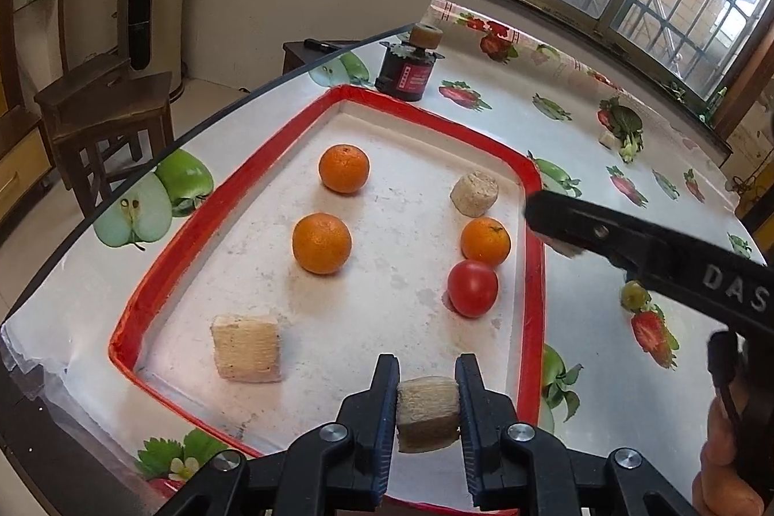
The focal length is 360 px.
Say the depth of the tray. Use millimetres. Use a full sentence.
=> The estimated depth of the tray from the camera is 187 mm.
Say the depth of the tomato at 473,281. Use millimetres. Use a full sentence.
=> The estimated depth of the tomato at 473,281 from the camera is 205 mm.
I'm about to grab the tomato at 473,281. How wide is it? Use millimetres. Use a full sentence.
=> A gripper closing on the tomato at 473,281 needs an opening of about 30 mm.
